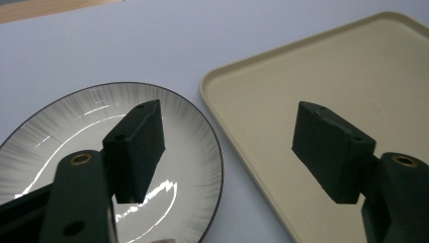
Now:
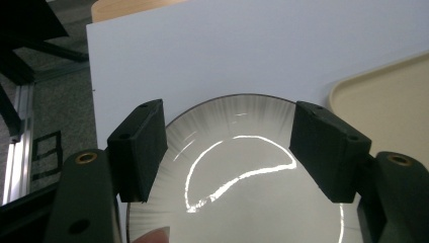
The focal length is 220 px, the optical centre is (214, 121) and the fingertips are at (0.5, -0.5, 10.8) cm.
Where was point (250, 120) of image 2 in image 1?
[126, 106]
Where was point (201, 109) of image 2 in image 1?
[74, 98]
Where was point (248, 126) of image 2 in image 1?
[125, 111]
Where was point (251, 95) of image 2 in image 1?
[124, 84]
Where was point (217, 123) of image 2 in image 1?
[93, 109]
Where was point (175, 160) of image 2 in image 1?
[41, 144]
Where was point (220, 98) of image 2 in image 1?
[93, 88]
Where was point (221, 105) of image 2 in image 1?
[96, 94]
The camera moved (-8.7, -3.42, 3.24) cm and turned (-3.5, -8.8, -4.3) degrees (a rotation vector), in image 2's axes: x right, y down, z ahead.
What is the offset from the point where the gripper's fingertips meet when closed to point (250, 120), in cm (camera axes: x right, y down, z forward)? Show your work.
In image 1: (126, 106)
Lens distortion: small
Without the rotation = (126, 106) rotated by (3.5, 8.8, 4.3) degrees = (165, 88)
Parallax in x = 165 − 250 = -85 px
Pixels from centre = 165 − 214 = -49 px
Depth = (focal length × move right − pixels from centre × move ahead) ÷ parallax = (220 × (-8.7) − (-49) × 3.24) ÷ (-85) = (-1914 − (-158.76)) ÷ (-85) = -1755.24 ÷ (-85) = 20.6 cm
Right of the camera = (x − centre x) × depth ÷ focal length = (250 − 214) × 20.6 ÷ 220 = 3.4 cm
Down from the camera = (y − centre y) × depth ÷ focal length = (120 − 121) × 20.6 ÷ 220 = -0.1 cm
Offset = (right, down, depth) − fingertips = (3.4, -0.1, 20.6) − (0.5, -0.5, 10.8) = (2.9, 0.4, 9.8) cm
Between the fingers? no
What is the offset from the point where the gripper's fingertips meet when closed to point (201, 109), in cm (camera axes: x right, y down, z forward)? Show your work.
In image 1: (74, 98)
Lens distortion: small
Without the rotation = (74, 98) rotated by (3.5, 8.8, 4.3) degrees = (119, 78)
Parallax in x = 119 − 201 = -82 px
Pixels from centre = 119 − 214 = -95 px
Depth = (focal length × move right − pixels from centre × move ahead) ÷ parallax = (220 × (-8.7) − (-95) × 3.24) ÷ (-82) = (-1914 − (-307.8)) ÷ (-82) = -1606.2 ÷ (-82) = 19.6 cm
Right of the camera = (x − centre x) × depth ÷ focal length = (201 − 214) × 19.6 ÷ 220 = -1.2 cm
Down from the camera = (y − centre y) × depth ÷ focal length = (109 − 121) × 19.6 ÷ 220 = -1.1 cm
Offset = (right, down, depth) − fingertips = (-1.2, -1.1, 19.6) − (0.5, -0.5, 10.8) = (-1.7, -0.6, 8.8) cm
Between the fingers? no
